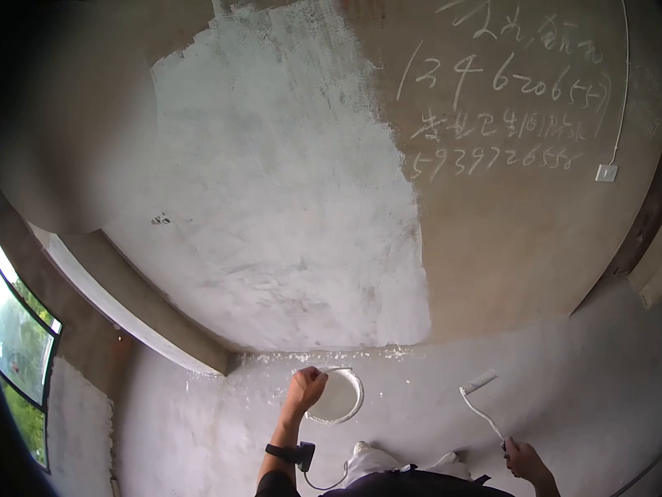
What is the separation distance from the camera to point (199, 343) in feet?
5.28

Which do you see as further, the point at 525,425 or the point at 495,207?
the point at 525,425

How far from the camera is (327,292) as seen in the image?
3.760 ft

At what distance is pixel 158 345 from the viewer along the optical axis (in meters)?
1.39

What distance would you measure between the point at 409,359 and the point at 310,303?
82.5 cm

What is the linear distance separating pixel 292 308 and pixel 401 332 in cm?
66.5

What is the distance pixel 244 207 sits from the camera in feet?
2.70

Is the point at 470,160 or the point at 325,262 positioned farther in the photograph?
the point at 325,262

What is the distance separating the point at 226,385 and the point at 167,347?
0.60 meters

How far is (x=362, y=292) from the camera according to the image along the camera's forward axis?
1.12 meters

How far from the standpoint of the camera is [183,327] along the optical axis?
151.1cm

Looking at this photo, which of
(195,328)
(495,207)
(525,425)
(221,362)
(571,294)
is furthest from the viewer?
(221,362)

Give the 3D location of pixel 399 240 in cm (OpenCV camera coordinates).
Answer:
(23.8, -3.1, 86.8)

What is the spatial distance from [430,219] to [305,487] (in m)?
0.84

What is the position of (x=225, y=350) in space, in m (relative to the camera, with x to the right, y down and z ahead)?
(-0.863, 0.783, 1.780)

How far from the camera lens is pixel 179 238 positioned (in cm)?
97.1

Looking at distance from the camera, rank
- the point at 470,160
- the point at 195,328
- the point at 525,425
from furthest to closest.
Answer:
the point at 195,328 > the point at 525,425 > the point at 470,160

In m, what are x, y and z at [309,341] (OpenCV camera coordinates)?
(-0.148, 0.598, 1.573)

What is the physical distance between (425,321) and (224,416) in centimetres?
167.9

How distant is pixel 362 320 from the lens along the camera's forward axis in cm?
131.4

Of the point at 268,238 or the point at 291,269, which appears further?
the point at 291,269

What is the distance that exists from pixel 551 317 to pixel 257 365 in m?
2.24

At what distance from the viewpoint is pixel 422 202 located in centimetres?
75.3
